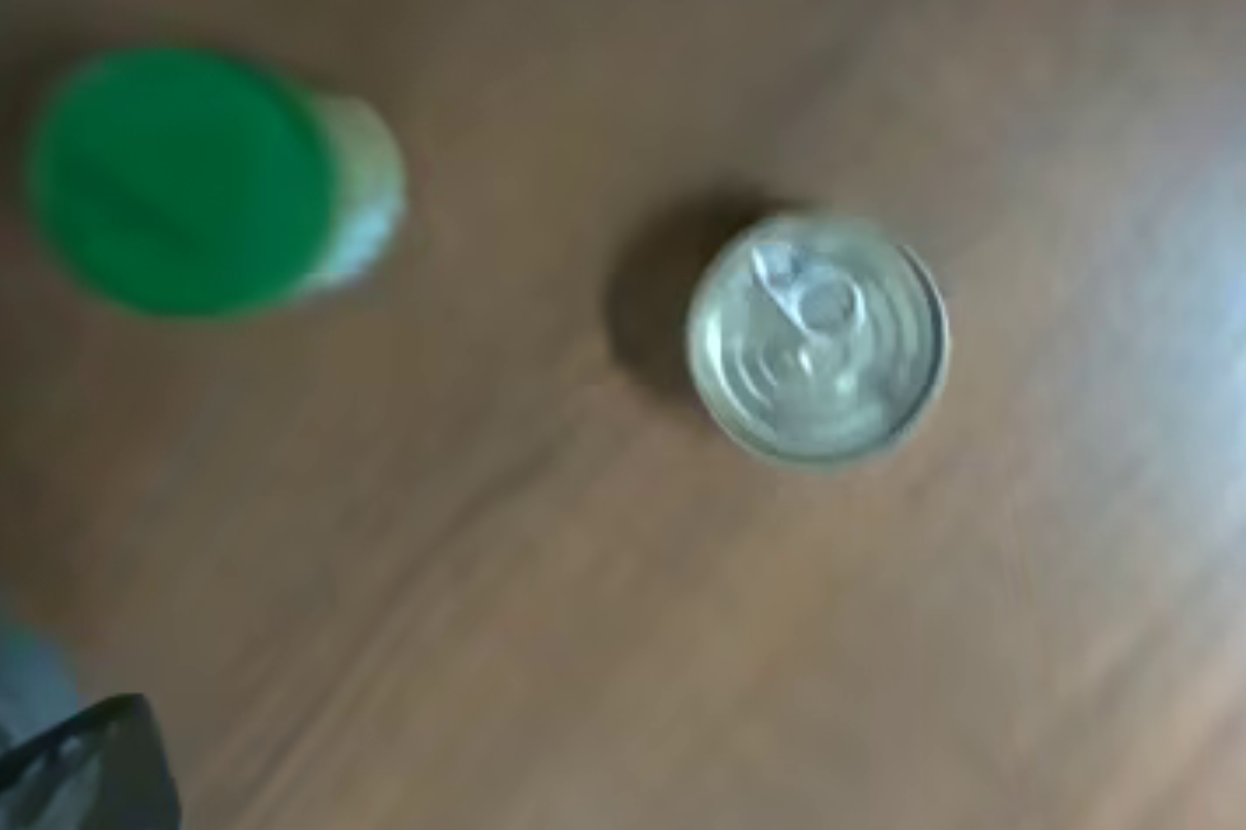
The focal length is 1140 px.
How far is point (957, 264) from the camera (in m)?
0.362
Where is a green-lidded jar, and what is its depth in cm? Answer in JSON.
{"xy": [211, 173], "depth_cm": 27.4}
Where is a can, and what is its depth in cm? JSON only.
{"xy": [820, 313], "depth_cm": 33.3}
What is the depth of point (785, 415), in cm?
33.6
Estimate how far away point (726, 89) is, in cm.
35.3
